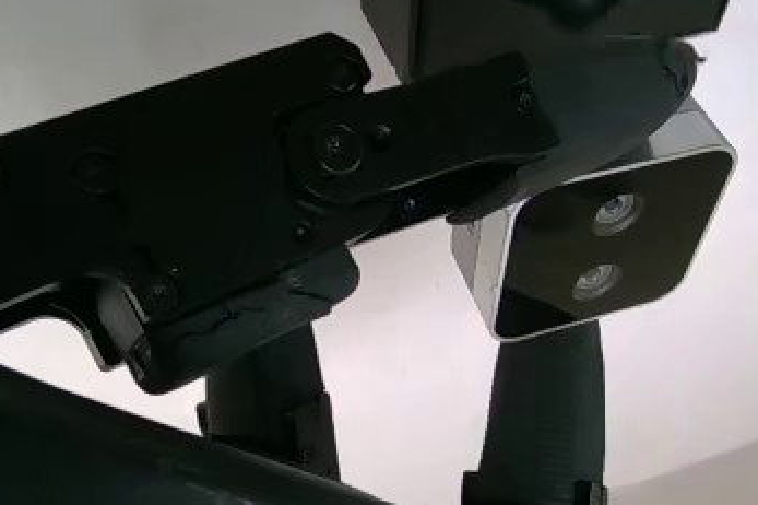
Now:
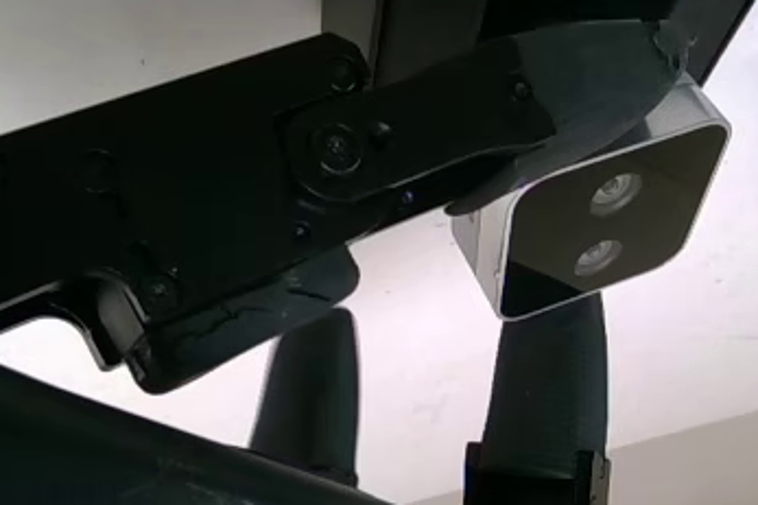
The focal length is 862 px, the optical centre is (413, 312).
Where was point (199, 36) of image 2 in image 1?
[251, 23]
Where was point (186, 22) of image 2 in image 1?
[239, 10]
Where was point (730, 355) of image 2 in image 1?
out of view
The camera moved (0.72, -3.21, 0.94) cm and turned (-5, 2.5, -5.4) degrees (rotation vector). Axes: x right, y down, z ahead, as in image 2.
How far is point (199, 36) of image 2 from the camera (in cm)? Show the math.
Match in image 1: (251, 23)
Lens distortion: small
Without the rotation = (251, 23) rotated by (5, -2.5, 5.4) degrees = (238, -83)
Disparity in y = -83 - 36 = -119 px
Pixels from centre = -83 - 312 = -395 px
Depth = (focal length · move down - pixels from centre · move ahead) / disparity = (862 · (-3.21) - (-395) · 0.94) / (-119) = (-2767.02 - (-371.3)) / (-119) = -2395.72 / (-119) = 20.1 cm
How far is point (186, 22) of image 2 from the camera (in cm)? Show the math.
Match in image 1: (239, 10)
Lens distortion: small
Without the rotation = (239, 10) rotated by (5, -2.5, 5.4) degrees = (227, -98)
Disparity in y = -98 - 22 = -120 px
Pixels from centre = -98 - 312 = -410 px
Depth = (focal length · move down - pixels from centre · move ahead) / disparity = (862 · (-3.21) - (-410) · 0.94) / (-120) = (-2767.02 - (-385.4)) / (-120) = -2381.62 / (-120) = 19.8 cm
